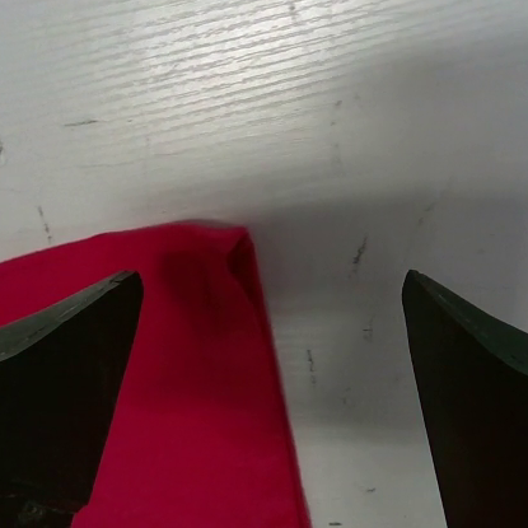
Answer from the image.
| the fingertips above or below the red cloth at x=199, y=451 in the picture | above |
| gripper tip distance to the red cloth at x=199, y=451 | 8.3 cm |
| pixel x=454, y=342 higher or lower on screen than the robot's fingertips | lower |
